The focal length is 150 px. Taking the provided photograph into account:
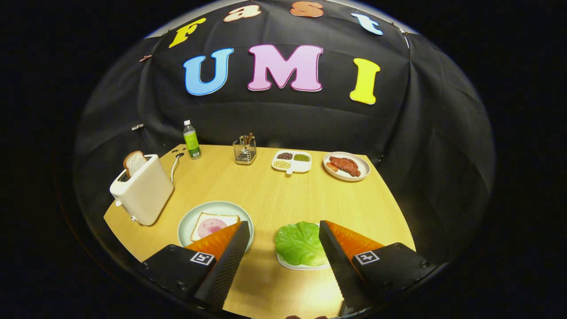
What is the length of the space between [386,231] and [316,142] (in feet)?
1.960

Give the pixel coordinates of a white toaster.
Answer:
(142, 189)

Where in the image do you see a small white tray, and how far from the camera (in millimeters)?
(304,267), 213 millimeters

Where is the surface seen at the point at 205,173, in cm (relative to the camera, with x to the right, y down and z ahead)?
(-33.4, 3.5, 52.6)

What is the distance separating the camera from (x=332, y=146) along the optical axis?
0.773 m

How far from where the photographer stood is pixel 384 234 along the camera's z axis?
0.926 ft

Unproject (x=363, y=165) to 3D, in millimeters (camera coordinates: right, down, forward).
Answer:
(326, 0, 571)

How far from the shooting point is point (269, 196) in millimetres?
433

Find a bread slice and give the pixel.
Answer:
(133, 161)

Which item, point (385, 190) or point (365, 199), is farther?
point (385, 190)

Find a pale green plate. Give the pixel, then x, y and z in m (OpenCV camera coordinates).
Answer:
[192,221], at (-0.249, 0.166, 0.291)

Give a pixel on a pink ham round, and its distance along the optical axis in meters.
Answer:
(211, 227), 0.279 meters

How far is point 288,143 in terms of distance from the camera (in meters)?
0.772

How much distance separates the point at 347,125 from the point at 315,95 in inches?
9.75

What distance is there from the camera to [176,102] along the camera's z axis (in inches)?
24.59

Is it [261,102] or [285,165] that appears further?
[261,102]

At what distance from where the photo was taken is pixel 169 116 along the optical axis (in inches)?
26.75

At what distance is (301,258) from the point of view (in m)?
0.224

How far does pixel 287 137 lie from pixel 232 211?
0.530 m

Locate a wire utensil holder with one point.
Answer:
[245,150]

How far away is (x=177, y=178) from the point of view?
1.557 ft

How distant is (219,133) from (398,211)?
0.942 meters

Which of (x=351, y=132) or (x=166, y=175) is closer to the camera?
(x=166, y=175)
